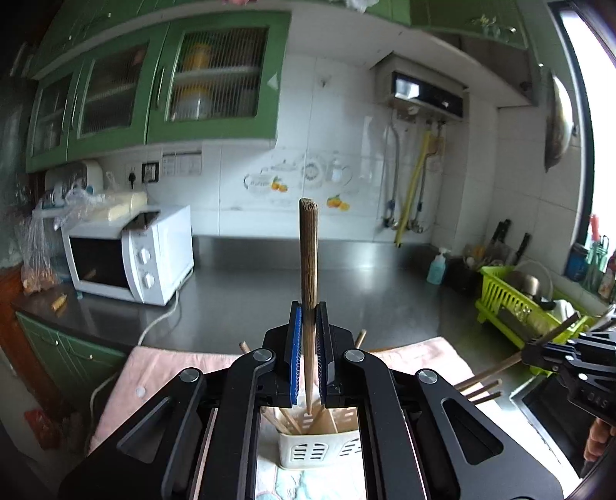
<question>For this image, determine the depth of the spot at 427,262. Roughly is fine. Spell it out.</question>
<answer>one hundred four centimetres</answer>
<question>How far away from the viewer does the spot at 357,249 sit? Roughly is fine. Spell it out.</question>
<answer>one hundred two centimetres</answer>
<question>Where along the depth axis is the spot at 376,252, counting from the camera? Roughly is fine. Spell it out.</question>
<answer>one hundred four centimetres</answer>
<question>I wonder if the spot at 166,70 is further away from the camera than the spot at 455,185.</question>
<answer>no</answer>
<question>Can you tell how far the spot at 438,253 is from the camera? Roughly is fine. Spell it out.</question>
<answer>ninety-five centimetres</answer>
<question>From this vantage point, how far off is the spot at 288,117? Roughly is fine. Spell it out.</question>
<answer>eighty-one centimetres</answer>
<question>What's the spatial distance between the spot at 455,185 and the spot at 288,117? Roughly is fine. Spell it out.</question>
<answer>seventy-seven centimetres</answer>
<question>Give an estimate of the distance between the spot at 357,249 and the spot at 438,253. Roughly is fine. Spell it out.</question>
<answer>thirty-seven centimetres</answer>
